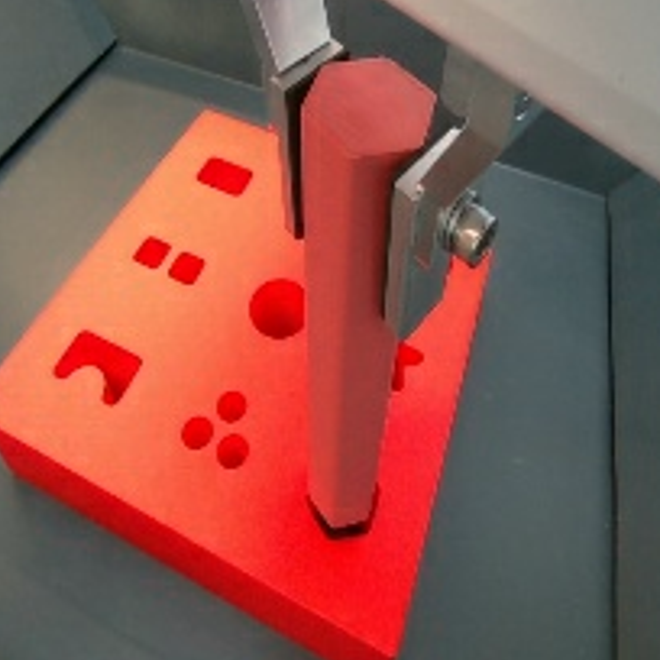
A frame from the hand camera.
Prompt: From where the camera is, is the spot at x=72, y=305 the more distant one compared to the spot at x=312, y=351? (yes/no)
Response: Yes.

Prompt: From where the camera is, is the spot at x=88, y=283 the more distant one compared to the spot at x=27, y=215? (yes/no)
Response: No.

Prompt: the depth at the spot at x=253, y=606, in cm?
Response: 24.5

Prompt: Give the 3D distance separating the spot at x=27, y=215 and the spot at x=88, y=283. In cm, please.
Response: 14.4

